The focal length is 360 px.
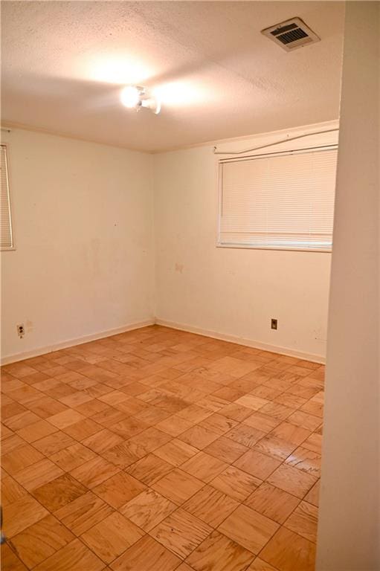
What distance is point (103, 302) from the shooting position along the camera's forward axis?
14.5 ft

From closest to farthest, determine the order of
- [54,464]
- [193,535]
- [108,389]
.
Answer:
1. [193,535]
2. [54,464]
3. [108,389]

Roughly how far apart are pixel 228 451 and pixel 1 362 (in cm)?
251

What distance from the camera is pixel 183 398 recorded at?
2.92 metres

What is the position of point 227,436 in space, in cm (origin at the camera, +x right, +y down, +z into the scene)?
(25, 100, 238)

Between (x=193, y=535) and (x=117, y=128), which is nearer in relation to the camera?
(x=193, y=535)

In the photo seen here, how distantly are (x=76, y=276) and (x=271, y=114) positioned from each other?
8.65 ft

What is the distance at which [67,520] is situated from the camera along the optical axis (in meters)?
1.69

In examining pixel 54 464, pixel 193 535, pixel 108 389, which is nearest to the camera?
pixel 193 535

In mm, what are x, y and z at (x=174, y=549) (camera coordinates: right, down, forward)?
(-67, 1132, 1532)

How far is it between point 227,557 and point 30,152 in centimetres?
367

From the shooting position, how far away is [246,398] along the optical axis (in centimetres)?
290

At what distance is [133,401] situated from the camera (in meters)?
2.86

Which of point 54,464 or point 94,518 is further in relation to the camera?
point 54,464

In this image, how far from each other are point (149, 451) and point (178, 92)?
2403mm

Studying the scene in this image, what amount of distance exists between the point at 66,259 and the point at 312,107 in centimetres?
286

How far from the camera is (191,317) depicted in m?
4.70

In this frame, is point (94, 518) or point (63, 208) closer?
point (94, 518)

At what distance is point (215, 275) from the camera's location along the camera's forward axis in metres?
4.38

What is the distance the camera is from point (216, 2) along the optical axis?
148cm

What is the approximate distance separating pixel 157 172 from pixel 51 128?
1557 millimetres

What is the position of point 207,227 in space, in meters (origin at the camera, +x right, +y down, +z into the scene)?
(0.21, -0.71, 4.36)

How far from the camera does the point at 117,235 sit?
4488 millimetres
